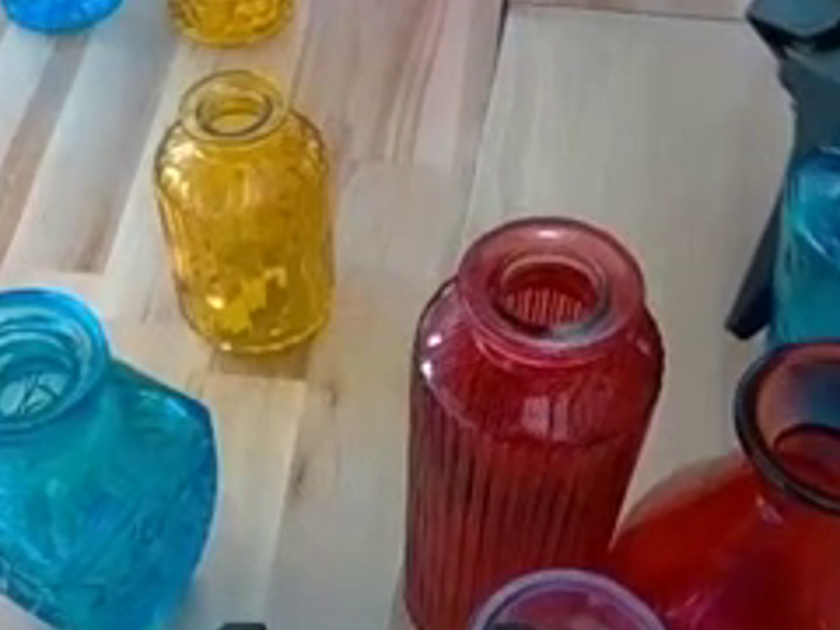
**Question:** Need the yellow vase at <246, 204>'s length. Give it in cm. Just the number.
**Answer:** 10.2

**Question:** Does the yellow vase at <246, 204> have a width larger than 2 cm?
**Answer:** Yes.

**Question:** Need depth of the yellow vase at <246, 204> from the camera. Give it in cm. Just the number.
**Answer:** 37.2

